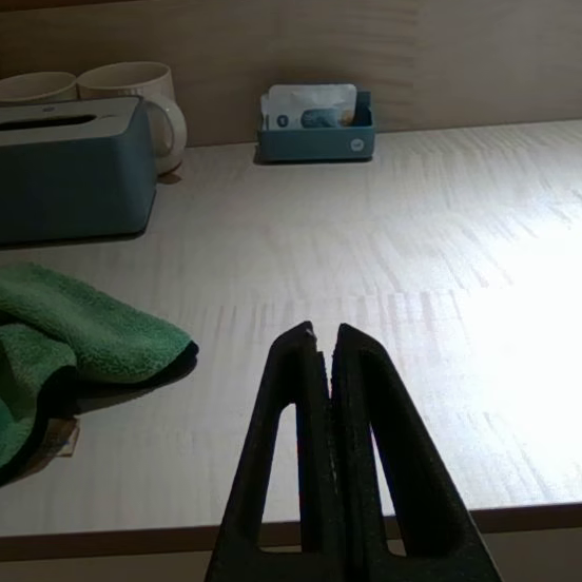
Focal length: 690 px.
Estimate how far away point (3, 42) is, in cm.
67.4
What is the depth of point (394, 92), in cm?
71.6
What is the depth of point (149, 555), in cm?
34.6
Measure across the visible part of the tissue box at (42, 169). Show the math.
Actual size ≈ 11.9 cm
Edges: (37, 105), (49, 240)
Size in pixels = √((49 - 37)² + (240 - 105)²) = 136 px
